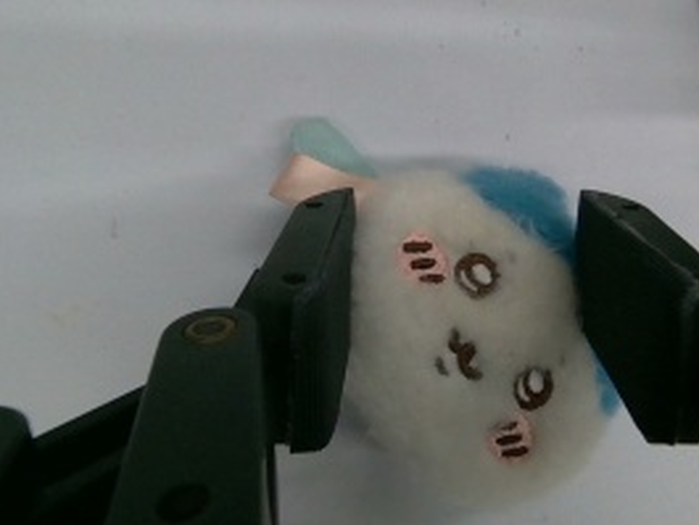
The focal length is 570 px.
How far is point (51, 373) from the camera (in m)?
0.11
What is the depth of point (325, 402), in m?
0.08
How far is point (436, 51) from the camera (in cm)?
14.1
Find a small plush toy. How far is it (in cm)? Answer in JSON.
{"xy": [478, 391], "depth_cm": 8.3}
